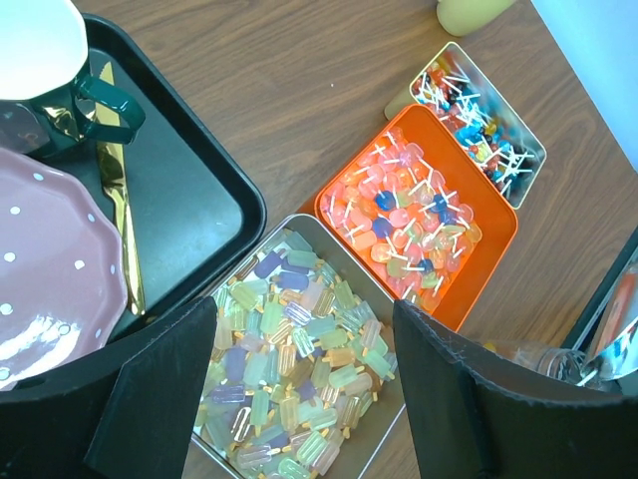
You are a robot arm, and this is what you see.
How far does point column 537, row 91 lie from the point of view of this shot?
Approx. 59.5 centimetres

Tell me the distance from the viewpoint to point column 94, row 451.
Approx. 6.8 centimetres

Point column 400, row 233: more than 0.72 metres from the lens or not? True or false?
False

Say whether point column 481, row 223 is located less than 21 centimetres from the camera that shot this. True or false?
False

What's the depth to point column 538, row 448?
Approx. 5.4 centimetres

